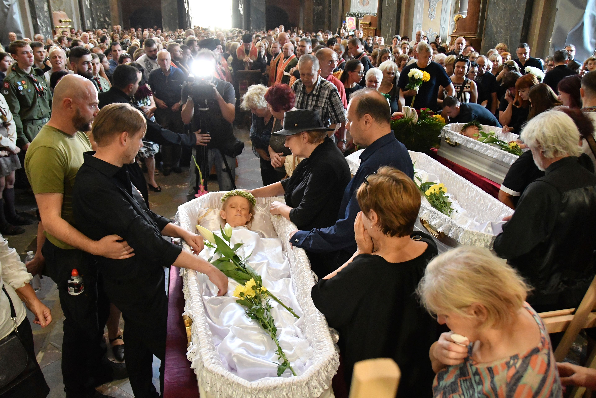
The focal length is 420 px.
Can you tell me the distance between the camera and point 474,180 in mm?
4383

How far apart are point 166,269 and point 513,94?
430 centimetres

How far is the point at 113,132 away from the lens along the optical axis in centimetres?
213

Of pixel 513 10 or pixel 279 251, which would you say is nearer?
pixel 279 251

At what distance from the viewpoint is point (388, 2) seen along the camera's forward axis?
58.3 ft

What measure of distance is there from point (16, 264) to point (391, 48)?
459 inches

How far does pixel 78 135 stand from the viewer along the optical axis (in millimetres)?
2631

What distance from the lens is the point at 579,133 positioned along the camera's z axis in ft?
7.98

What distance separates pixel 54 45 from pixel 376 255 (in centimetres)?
909

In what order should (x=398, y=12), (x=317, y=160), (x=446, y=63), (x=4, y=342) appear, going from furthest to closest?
(x=398, y=12) > (x=446, y=63) > (x=317, y=160) > (x=4, y=342)

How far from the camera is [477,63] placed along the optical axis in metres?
6.90

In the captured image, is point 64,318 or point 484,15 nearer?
point 64,318

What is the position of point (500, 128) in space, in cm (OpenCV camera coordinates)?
(233, -81, 484)

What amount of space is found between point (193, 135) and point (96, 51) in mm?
5079

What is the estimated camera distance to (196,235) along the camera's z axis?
2.76m

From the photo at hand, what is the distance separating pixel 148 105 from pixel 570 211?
5.48 m

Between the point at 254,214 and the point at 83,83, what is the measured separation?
1635 mm

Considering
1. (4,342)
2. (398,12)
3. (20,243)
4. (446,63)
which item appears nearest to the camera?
(4,342)

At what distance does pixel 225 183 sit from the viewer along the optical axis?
202 inches

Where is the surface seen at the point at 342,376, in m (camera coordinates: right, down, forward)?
(0.22, 0.86, 2.04)

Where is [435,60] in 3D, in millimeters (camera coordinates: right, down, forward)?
(2798, -2807, 8547)

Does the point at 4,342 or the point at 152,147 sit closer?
the point at 4,342

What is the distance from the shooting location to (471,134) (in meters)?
4.81
